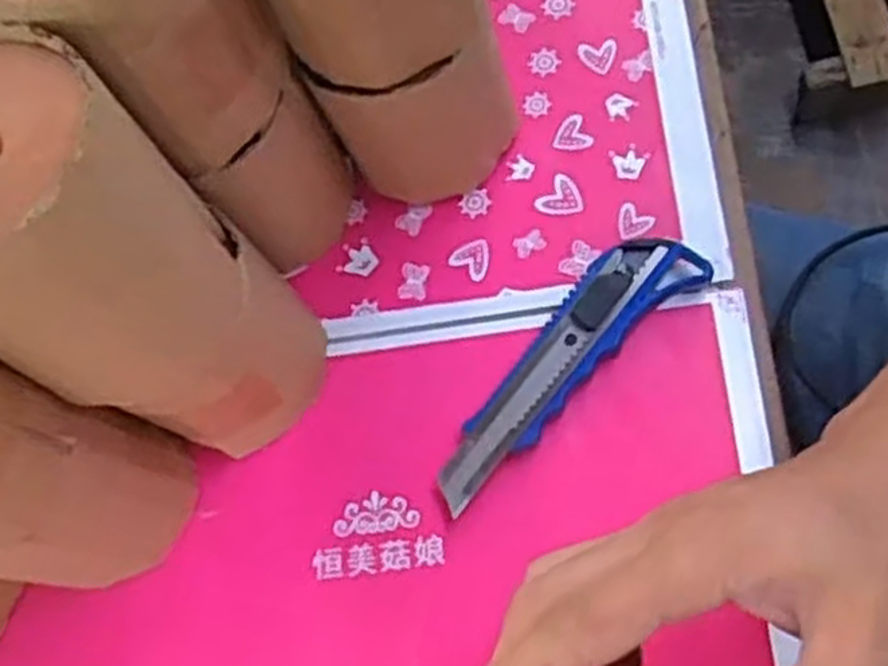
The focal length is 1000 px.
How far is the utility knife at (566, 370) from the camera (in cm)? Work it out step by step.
Edge pixels: (437, 489), (694, 250)
True size across the line of sight: about 16.0 cm
Size in pixels = sqrt((694 - 437)^2 + (489 - 250)^2) = 351 px
Distance from the camera = focal length * true size / size in pixels = 1000 * 16.0 / 351 = 45.6 cm
